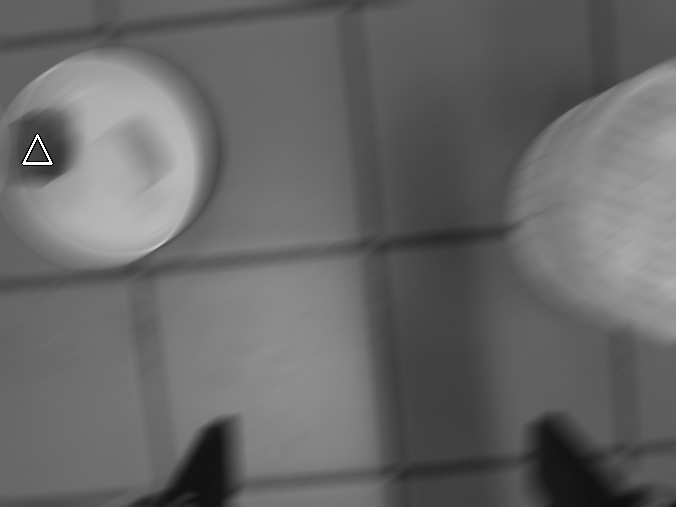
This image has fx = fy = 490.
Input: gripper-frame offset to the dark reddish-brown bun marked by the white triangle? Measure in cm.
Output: left 29.5, up 12.4 and forward 30.7
